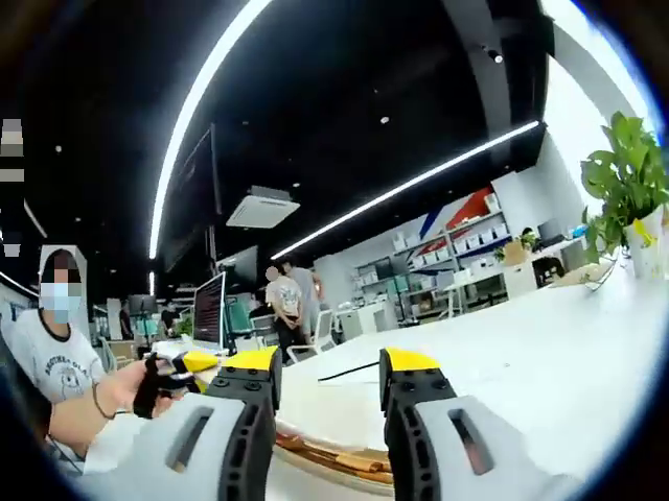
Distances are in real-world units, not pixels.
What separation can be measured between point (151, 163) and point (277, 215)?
7.095 feet

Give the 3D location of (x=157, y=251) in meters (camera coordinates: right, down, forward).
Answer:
(-3.604, 0.023, 3.549)

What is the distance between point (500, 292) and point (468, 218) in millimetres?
2037

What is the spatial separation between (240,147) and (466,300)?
13.618 ft

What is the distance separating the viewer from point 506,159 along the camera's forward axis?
11.071ft

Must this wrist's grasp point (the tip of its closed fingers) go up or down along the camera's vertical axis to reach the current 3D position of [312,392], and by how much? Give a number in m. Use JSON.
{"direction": "down", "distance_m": 0.280}

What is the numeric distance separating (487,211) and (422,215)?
1.62m

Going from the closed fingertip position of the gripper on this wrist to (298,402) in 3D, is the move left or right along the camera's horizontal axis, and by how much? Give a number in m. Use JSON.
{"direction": "left", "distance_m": 0.082}

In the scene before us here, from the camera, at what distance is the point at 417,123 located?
238.8 cm

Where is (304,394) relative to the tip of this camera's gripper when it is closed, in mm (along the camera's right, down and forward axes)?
(-73, 286, 311)

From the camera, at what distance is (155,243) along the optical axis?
313.9 centimetres

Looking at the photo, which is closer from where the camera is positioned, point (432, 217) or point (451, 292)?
point (451, 292)

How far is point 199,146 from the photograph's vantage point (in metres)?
0.65

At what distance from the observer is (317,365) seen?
26.62 inches

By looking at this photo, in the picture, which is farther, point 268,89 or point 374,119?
point 374,119

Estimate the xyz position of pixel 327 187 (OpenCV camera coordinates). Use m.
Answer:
(-0.054, -1.020, 3.497)

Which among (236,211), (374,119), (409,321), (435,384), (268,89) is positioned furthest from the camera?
(409,321)

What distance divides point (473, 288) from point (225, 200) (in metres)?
4.21

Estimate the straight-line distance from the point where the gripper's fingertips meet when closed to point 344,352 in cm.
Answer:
75.2

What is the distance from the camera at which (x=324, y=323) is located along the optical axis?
2.23 meters

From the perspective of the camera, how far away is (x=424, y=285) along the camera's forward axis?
4.58 meters

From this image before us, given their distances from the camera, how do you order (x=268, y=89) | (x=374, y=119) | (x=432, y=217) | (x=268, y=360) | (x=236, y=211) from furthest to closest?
(x=432, y=217)
(x=236, y=211)
(x=374, y=119)
(x=268, y=89)
(x=268, y=360)

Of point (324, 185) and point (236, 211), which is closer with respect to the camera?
point (236, 211)

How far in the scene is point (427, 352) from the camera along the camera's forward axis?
518 mm

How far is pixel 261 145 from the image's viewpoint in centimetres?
228.6

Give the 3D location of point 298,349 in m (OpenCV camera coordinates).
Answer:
(-0.328, 1.002, 2.052)

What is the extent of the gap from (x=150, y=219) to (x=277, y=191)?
89.34 inches
